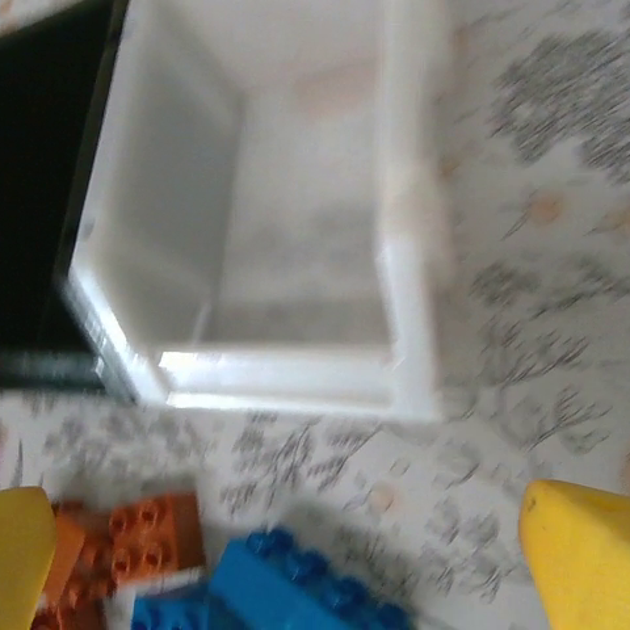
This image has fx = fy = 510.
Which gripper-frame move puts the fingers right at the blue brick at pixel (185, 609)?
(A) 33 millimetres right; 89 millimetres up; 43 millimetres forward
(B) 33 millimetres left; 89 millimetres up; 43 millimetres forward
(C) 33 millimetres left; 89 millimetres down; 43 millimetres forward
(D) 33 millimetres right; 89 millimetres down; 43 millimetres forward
C

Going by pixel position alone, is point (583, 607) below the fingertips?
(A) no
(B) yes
B

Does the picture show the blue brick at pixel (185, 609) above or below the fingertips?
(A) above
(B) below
B

